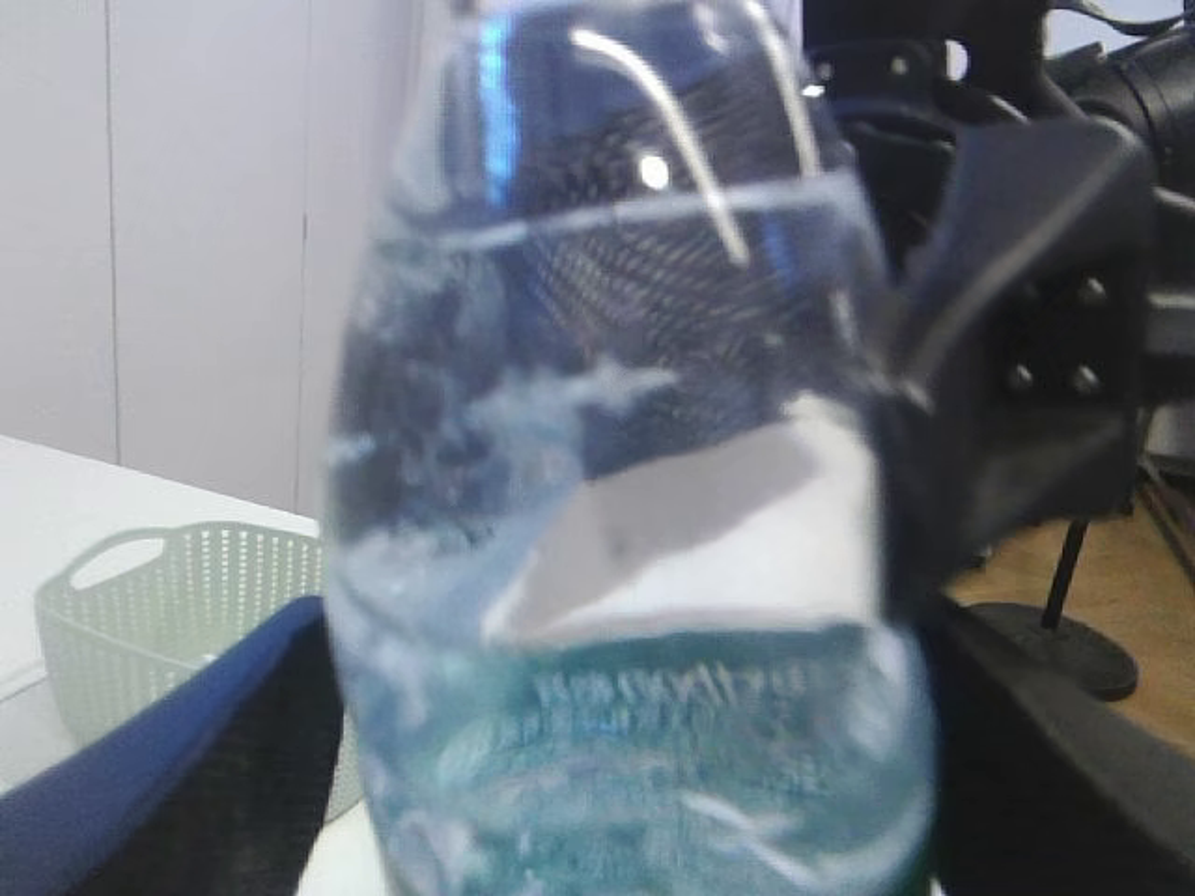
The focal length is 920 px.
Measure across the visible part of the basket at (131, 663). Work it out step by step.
Actual size ≈ 15.3 cm
Edges: (47, 674), (269, 528)
Size in pixels = √((269 - 47)² + (674 - 528)²) = 266 px
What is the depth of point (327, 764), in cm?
11.3
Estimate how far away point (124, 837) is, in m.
0.07
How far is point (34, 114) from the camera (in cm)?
109.7
